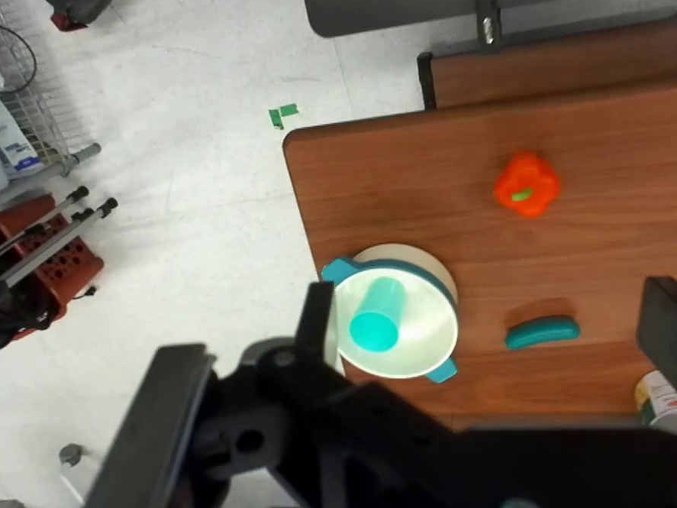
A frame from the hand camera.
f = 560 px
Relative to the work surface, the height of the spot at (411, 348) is 0.044 meters.
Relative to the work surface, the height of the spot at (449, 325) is 0.057 meters.
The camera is 0.471 meters above the work surface.
